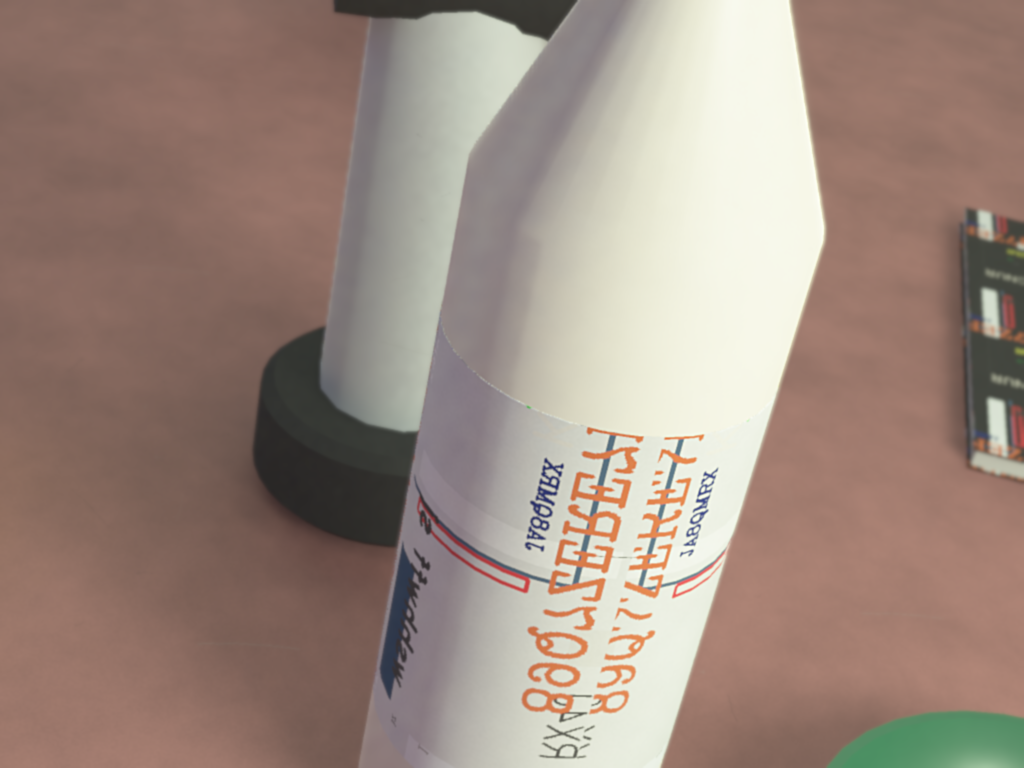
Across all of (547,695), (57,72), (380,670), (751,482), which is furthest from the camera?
(57,72)

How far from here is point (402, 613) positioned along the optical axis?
403 mm

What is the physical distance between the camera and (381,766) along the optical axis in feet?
1.394

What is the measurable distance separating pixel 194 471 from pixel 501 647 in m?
0.208

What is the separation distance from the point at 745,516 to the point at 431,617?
226 millimetres

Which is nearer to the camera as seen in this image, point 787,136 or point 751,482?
point 787,136

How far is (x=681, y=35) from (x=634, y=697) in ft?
0.506

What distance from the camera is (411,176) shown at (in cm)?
49.3

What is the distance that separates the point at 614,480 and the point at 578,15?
3.69 inches

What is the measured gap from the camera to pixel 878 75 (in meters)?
0.986

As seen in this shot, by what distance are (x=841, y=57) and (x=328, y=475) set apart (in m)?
0.575

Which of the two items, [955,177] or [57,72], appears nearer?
[57,72]

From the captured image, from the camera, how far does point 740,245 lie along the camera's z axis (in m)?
0.331

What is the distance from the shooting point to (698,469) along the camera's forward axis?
14.11 inches

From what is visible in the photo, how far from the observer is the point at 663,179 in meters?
0.325

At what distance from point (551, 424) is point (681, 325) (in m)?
0.035

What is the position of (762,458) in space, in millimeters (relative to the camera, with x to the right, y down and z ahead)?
(91, 27, 627)

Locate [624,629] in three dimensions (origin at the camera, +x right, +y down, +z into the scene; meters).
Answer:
(0.025, 0.054, 0.378)

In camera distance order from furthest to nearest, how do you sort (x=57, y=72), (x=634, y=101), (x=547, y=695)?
(x=57, y=72), (x=547, y=695), (x=634, y=101)

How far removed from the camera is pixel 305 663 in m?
0.494

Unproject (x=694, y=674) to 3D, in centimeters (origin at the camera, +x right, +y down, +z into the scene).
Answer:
(5.5, 8.8, 52.0)

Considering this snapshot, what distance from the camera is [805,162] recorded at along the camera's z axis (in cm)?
34.3

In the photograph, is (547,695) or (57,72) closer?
(547,695)
